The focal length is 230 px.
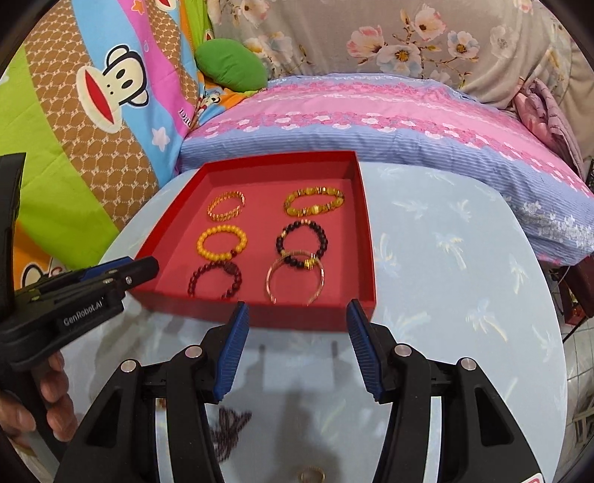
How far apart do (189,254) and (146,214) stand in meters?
0.183

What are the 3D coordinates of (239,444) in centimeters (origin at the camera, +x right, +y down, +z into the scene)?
(-4.5, 15.5, 12.3)

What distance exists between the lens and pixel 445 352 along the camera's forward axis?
0.150 m

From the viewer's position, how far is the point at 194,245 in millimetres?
281

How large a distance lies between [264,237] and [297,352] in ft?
0.468

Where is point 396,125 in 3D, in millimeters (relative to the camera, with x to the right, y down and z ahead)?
(205, -244, 408)

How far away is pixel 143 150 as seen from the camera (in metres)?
0.376

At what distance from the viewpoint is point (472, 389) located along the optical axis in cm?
4.7

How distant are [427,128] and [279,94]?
560mm

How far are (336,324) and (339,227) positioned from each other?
0.128 m

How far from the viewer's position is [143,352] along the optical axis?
0.184 m

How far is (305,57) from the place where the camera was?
869 mm

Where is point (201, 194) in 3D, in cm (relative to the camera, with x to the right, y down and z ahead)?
(-15.1, -7.5, 34.2)

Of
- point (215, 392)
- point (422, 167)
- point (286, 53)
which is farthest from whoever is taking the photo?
point (286, 53)

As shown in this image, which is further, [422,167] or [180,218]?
[422,167]

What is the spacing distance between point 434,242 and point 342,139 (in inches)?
10.35

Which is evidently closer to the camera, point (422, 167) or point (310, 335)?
point (310, 335)

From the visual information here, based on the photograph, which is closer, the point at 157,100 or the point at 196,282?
the point at 196,282

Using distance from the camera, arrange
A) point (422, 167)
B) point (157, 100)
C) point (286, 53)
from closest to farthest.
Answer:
1. point (422, 167)
2. point (157, 100)
3. point (286, 53)

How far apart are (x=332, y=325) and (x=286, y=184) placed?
0.784 ft

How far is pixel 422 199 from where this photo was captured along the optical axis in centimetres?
28.6

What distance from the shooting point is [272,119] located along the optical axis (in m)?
0.499

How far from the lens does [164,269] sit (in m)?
0.257
